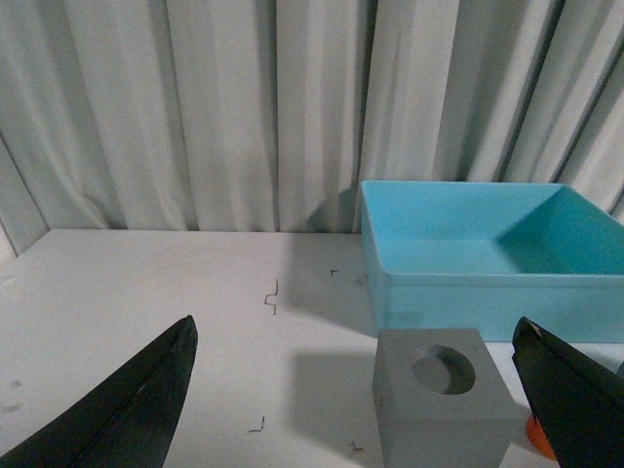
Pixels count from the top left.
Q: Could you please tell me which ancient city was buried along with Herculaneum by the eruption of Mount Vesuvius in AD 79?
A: The city was Pompeii.
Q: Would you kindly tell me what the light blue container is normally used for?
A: It is normally used for holding or storing things.
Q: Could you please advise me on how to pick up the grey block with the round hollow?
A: Please grip it evenly on two opposite flat sides and lift it straight up.
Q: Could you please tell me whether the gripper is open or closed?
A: The gripper is open.
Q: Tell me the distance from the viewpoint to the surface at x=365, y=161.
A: About 56.4cm
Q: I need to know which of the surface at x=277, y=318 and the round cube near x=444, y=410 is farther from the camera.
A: The surface at x=277, y=318
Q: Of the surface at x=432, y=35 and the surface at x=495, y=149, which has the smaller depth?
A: The surface at x=432, y=35
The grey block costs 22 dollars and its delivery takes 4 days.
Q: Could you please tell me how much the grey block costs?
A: The grey block costs 22 dollars.
